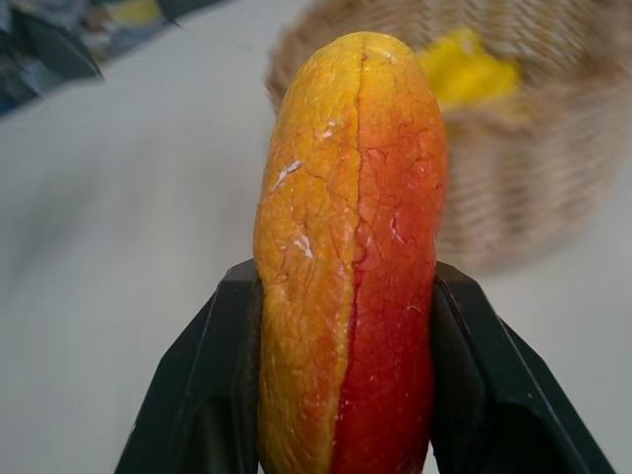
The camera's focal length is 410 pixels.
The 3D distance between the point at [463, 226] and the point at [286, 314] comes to 14.5 cm.
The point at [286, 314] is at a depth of 6.6 cm.
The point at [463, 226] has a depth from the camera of 18.9 cm.
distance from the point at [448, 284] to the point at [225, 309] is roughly 3.9 cm
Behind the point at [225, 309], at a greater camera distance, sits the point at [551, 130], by 9.7 cm.
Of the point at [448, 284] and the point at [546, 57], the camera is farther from the point at [546, 57].
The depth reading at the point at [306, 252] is 6.7 cm.
